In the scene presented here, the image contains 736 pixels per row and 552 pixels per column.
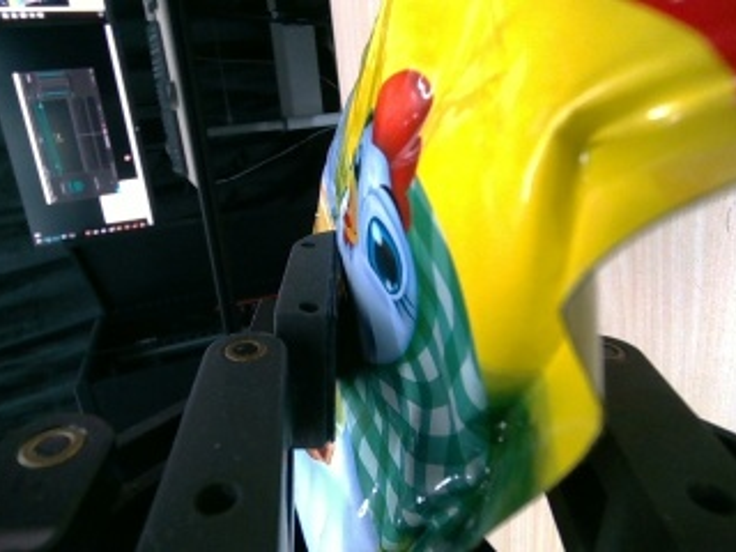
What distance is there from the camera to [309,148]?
1.921 m

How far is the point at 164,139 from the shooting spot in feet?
5.281

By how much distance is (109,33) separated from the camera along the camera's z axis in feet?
4.629

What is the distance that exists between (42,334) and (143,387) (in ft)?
2.196

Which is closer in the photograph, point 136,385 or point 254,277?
point 136,385

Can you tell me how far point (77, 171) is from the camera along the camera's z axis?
146.6 centimetres

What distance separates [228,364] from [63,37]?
5.567 feet

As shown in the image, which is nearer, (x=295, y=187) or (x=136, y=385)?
(x=136, y=385)

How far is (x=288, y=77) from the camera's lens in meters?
1.589

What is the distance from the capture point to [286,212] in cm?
192.0

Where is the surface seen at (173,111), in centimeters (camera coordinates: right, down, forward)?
(-52.8, -44.7, 134.0)

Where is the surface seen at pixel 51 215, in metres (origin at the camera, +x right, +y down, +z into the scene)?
(-0.951, -0.184, 1.474)

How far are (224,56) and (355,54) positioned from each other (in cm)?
145.4

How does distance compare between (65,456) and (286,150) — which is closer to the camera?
(65,456)

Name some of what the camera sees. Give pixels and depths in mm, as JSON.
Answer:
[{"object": "lit monitor", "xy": [83, 148], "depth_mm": 1459}]

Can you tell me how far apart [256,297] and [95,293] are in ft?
1.904

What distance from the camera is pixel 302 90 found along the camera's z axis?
1.617m

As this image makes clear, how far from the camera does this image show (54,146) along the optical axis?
1.434 meters
